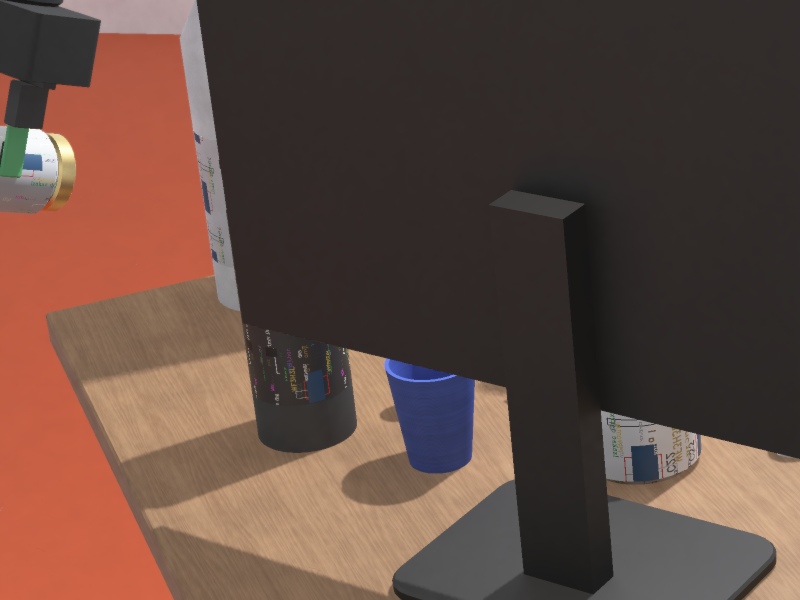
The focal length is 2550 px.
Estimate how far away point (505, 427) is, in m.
1.908
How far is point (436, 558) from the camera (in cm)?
173.1
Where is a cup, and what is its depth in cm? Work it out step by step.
Location: (433, 416)
Endpoints: (397, 415), (473, 418)
Span in the image = √((473 − 397)² + (418 − 415)²) = 76 px
Real span ≈ 5.5 cm
Depth = focal length × real span / span in the image = 2550 × 5.5 / 76 = 184.5 cm
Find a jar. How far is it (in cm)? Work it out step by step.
Location: (40, 175)
Endpoints: (38, 129), (38, 211)
Span in the image = 211 − 129 = 82 px
Real span ≈ 5.9 cm
Depth = focal length × real span / span in the image = 2550 × 5.9 / 82 = 183.5 cm
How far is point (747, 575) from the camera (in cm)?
167.2
